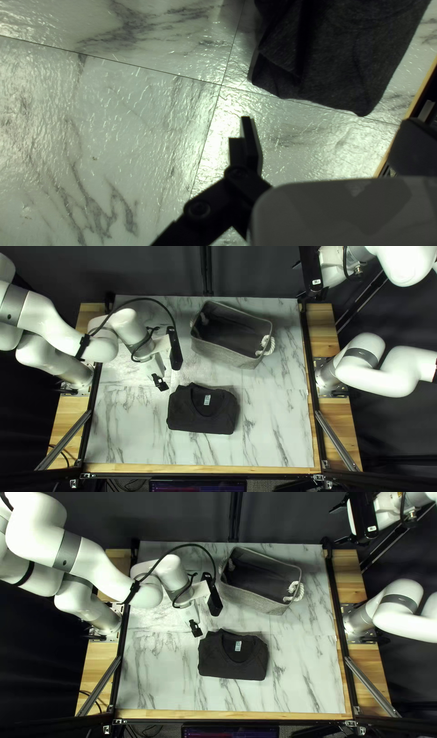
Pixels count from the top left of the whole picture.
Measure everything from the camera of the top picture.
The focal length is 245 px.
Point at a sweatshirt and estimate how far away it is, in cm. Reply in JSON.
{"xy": [327, 54], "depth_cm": 21.7}
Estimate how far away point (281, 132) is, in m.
0.311
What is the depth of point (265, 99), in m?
0.285
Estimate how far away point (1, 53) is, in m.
0.187
